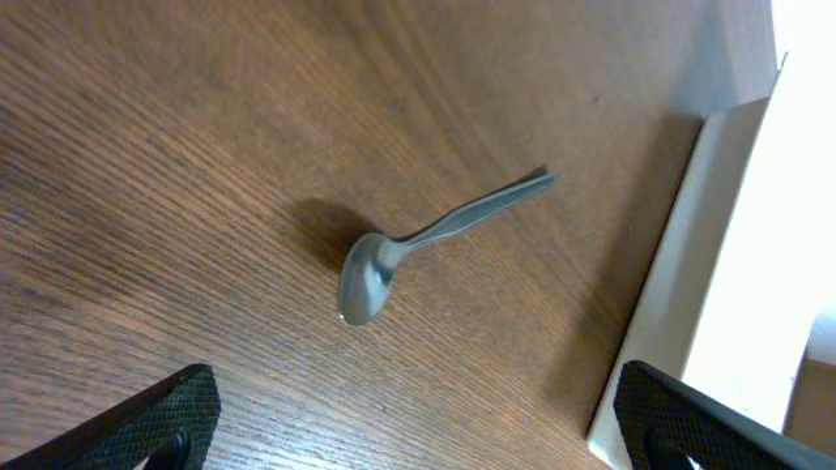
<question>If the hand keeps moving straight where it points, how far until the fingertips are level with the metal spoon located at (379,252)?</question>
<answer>Roughly 5.7 cm</answer>
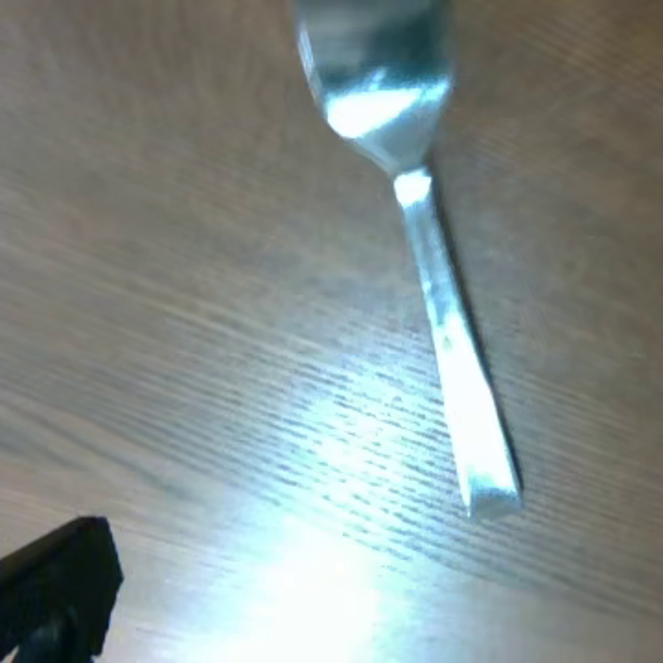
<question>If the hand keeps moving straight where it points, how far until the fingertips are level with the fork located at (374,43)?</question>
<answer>Roughly 6.0 cm</answer>
